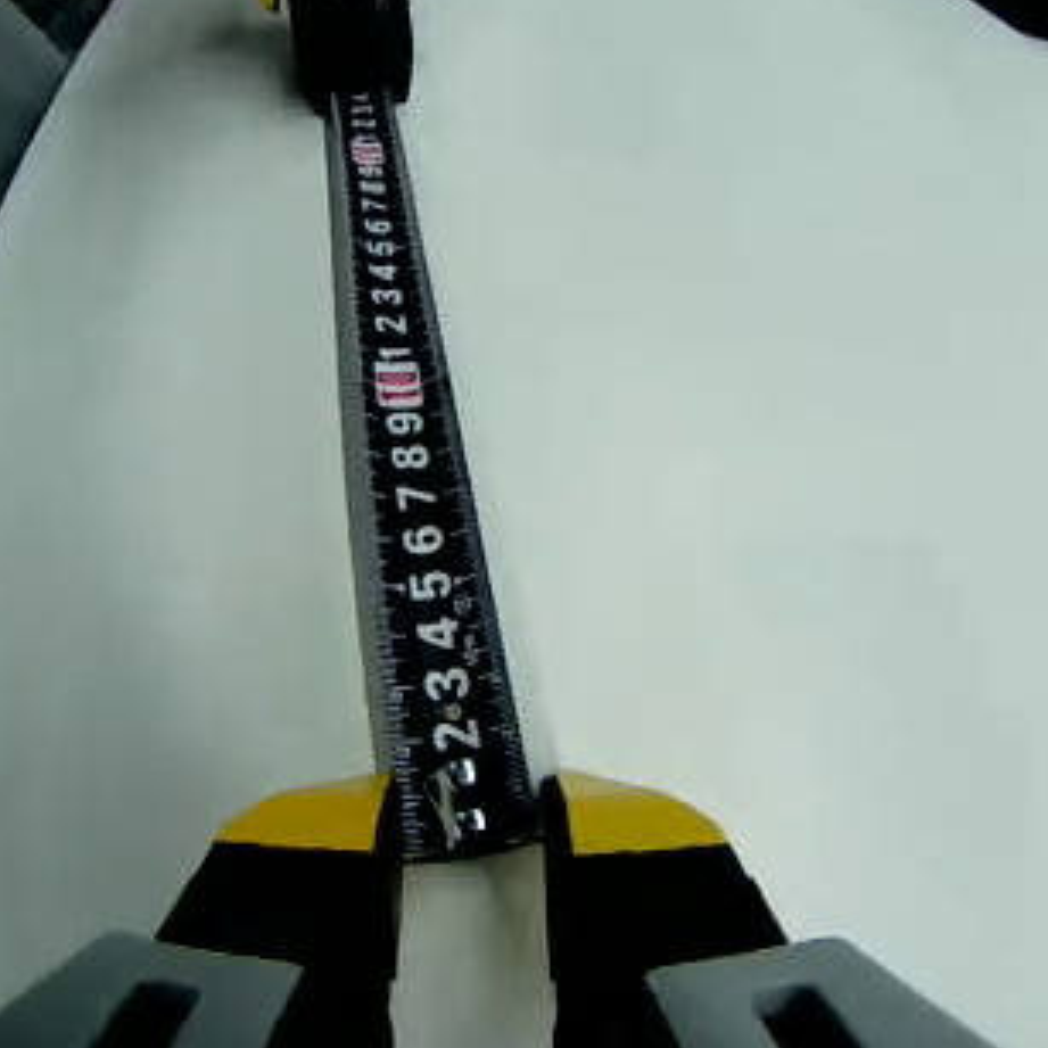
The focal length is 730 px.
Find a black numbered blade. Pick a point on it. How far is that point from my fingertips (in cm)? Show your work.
Where the fingertips would meet: at (470, 766), depth ≈ 12.5 cm
Black numbered blade: at (448, 728), depth ≈ 12.0 cm
Forward = object depth - fingertip depth = 12.0 - 12.5 = -0.5 cm
Right of the fingertips ≈ -0.4 cm
Down from the fingertips ≈ -1.0 cm
Total distance = √(forward² + right² + down²) = √((-0.5)² + (-0.4)² + (-1.0)²) = 1.2 cm
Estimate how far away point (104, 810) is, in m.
0.13
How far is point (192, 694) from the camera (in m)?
0.14
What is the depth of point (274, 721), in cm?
13.7
